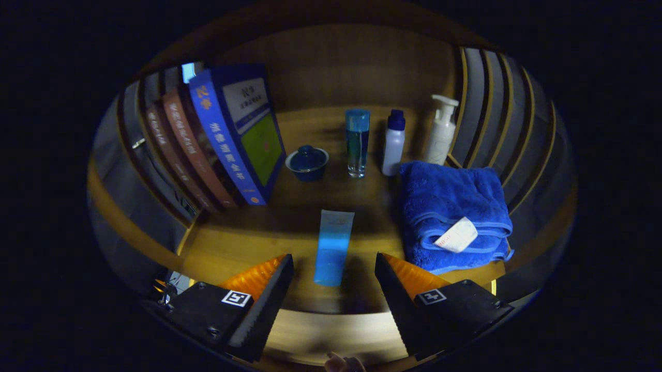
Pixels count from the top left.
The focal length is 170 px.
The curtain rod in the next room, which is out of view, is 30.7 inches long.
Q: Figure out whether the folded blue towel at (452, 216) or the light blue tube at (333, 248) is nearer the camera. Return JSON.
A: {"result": "folded blue towel"}
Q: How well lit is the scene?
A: Dim, with dark edges
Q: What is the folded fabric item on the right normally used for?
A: Drying things
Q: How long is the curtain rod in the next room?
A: The curtain rod in the next room is 30.7 inches long.
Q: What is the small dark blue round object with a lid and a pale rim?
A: A lidded bowl
